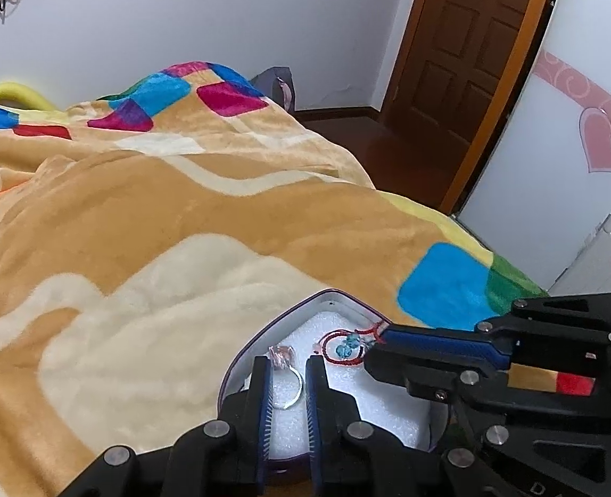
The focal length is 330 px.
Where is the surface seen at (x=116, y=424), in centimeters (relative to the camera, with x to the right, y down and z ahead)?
(-9.3, 8.5, 12.5)

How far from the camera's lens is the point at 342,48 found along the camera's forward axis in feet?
5.402

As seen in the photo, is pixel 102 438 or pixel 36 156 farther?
pixel 36 156

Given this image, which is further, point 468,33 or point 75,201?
point 468,33

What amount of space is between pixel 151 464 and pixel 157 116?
613mm

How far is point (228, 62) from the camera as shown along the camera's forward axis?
1.325 meters

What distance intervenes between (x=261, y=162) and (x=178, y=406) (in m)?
0.239

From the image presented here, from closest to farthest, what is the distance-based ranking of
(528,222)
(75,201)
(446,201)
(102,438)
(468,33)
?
1. (102,438)
2. (75,201)
3. (528,222)
4. (446,201)
5. (468,33)

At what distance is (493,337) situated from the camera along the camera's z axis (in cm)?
11.6

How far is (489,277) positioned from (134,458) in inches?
11.02

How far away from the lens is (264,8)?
47.70 inches

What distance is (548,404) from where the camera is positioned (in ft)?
0.227

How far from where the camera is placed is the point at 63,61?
824 mm

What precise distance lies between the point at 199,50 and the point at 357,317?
1449 mm

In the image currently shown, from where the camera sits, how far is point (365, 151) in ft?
5.832

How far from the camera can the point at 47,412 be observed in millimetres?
113

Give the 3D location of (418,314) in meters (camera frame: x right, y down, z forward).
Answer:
(0.076, 0.043, 0.207)

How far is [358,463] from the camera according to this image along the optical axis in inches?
2.59

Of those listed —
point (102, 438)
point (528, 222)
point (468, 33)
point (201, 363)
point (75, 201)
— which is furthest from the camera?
point (468, 33)

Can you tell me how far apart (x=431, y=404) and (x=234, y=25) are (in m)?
1.561

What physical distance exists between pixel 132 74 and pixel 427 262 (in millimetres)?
1359

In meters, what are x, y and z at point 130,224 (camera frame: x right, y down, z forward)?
(-0.119, -0.019, 0.202)

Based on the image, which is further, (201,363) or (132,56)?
(132,56)
